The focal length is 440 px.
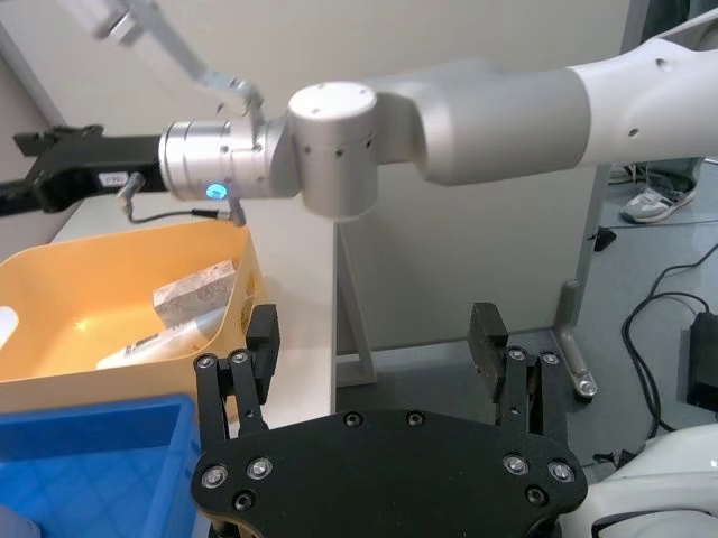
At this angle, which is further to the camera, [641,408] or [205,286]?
[641,408]

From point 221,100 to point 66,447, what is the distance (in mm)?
336

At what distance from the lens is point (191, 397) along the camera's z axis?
35.8 centimetres

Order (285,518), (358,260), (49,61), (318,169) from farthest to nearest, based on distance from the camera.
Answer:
(358,260) > (49,61) > (318,169) > (285,518)

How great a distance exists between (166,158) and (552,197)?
2.495ft

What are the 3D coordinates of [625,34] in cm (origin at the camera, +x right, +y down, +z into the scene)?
(40.8, -36.1, 66.7)

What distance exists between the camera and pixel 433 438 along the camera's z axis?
115mm

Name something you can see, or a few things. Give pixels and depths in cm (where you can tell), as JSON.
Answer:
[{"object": "tube", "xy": [158, 340]}, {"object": "cream carton", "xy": [193, 293], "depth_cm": 42.8}]

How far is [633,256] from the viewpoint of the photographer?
1.345m

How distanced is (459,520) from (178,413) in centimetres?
30.9

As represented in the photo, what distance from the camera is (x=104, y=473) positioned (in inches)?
15.07

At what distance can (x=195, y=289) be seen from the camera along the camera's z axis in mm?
427

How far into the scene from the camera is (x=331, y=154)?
278 millimetres

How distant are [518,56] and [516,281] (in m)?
0.494

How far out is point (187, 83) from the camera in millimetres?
267

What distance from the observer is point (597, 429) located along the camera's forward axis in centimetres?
96.0

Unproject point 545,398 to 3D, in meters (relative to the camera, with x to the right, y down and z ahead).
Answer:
(0.059, 0.040, 0.138)

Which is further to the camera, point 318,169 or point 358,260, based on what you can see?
point 358,260
